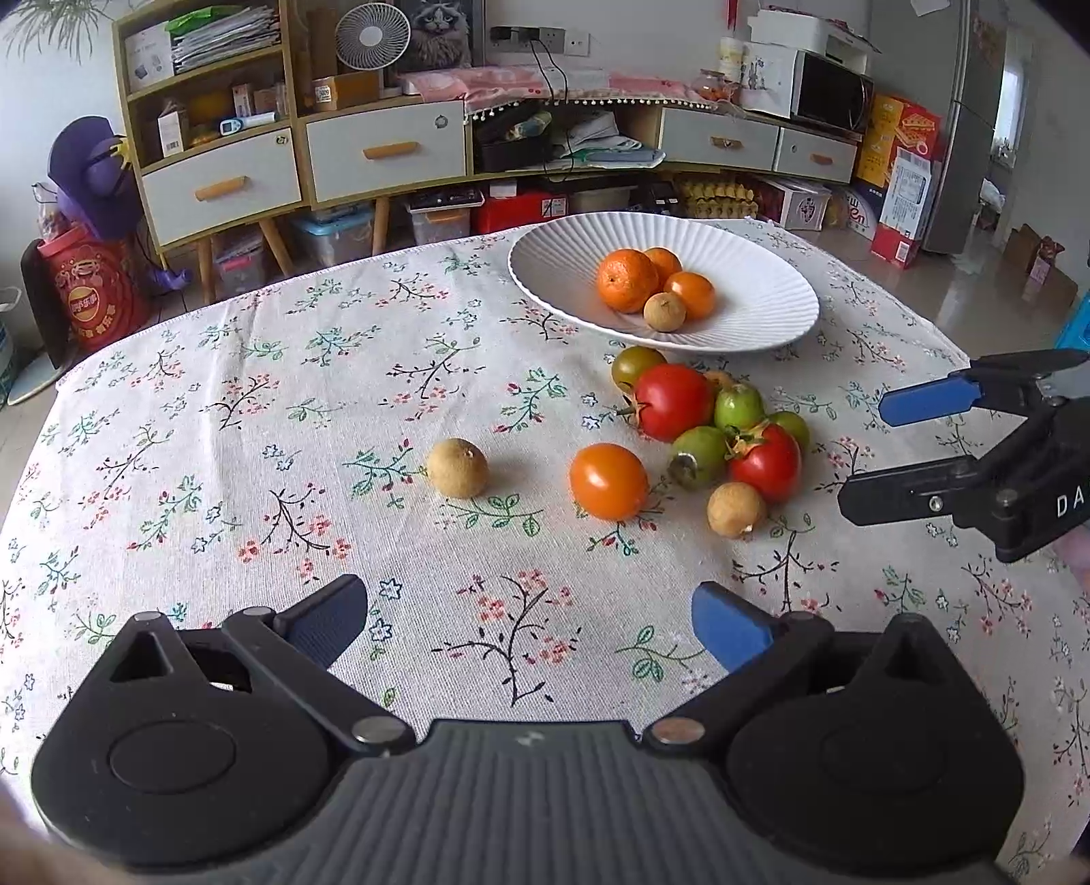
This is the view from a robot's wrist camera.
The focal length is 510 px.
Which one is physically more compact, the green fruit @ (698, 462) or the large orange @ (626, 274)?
The green fruit

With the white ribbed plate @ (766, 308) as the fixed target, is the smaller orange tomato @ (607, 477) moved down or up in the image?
Up

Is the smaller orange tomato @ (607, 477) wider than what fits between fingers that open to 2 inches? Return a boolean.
False

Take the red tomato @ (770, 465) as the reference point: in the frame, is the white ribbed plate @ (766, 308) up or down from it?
Up

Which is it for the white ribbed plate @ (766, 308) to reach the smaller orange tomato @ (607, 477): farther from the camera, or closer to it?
Closer

